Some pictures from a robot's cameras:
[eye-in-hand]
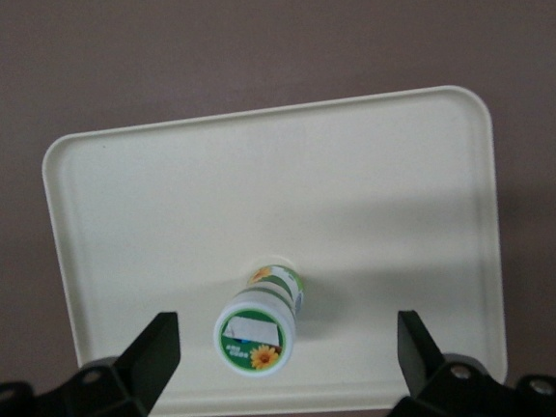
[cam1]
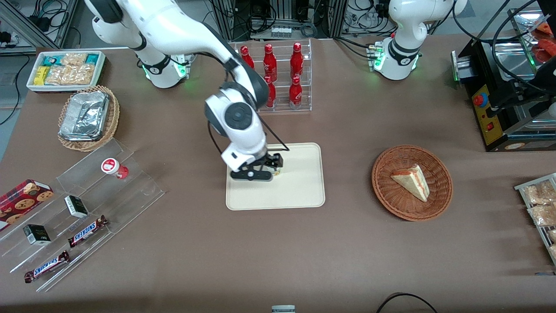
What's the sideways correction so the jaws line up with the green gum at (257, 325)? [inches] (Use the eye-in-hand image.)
left: 1.1
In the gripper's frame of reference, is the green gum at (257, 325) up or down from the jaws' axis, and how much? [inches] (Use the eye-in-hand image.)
down: 2.0
